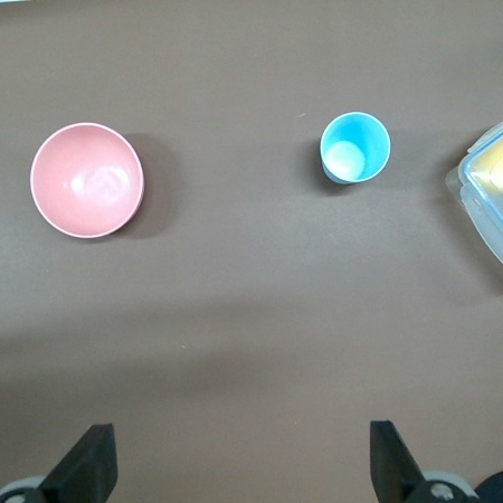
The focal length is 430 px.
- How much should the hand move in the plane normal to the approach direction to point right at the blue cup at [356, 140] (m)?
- 0.117 meters right, then 0.176 meters up.
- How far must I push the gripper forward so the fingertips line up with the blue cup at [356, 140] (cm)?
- Approx. 39.2 centimeters.
